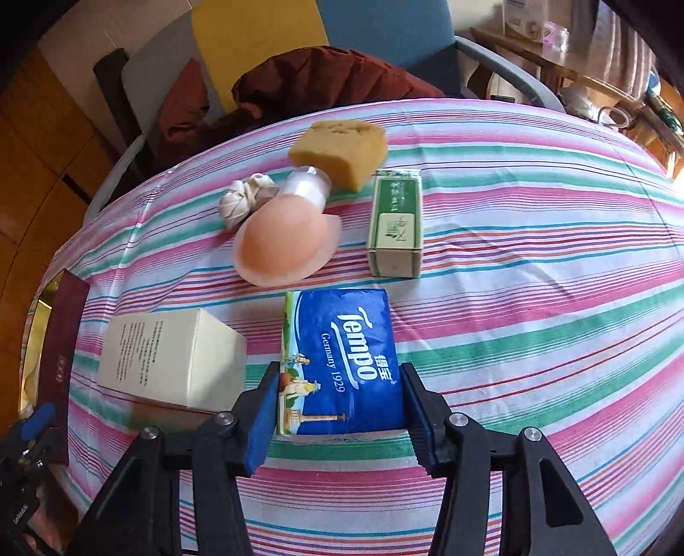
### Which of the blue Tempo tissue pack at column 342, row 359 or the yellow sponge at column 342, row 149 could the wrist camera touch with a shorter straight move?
The blue Tempo tissue pack

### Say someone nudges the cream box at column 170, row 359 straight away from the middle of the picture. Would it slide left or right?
Left

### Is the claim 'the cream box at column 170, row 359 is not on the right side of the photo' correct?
Yes

